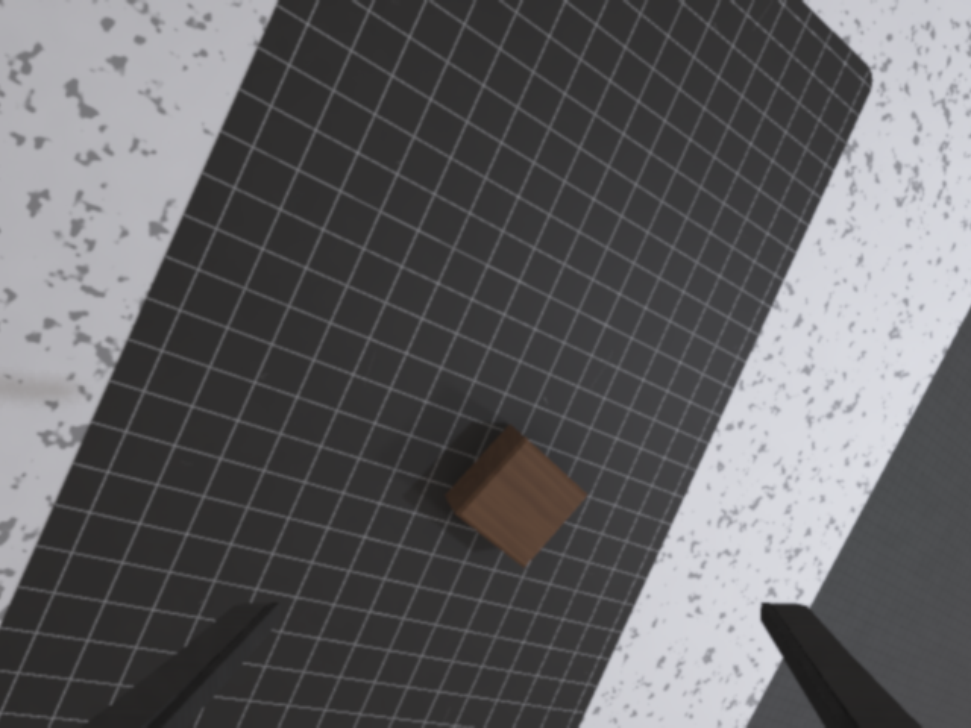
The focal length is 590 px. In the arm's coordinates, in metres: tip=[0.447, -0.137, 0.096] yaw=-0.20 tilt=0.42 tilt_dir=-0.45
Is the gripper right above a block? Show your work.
Block: at (515, 496)
Going straight down, the gripper lands at: (414, 431)
Error right in the picture ≈ 0.035 m
Error up in the picture ≈ -0.026 m
Picture right, in the arm's axes = (cos(yaw), sin(yaw)) = (cos(-0.20), sin(-0.20)) = (0.980, -0.199)
Picture up, in the arm's axes = (-sin(yaw), cos(yaw)) = (0.199, 0.980)
Move = error right · picture right + error up · picture up = 0.035 · (0.980, -0.199) + (-0.026) · (0.199, 0.980) = (0.029, -0.032) m
Target = tip + move = (0.447, -0.137) + (0.029, -0.032) = (0.476, -0.169) m
Length of the move = √(0.029² + (-0.032)²) = 0.043 m
Lined up (within 0.02 m)? 0.043 ≥ 0.02, so no
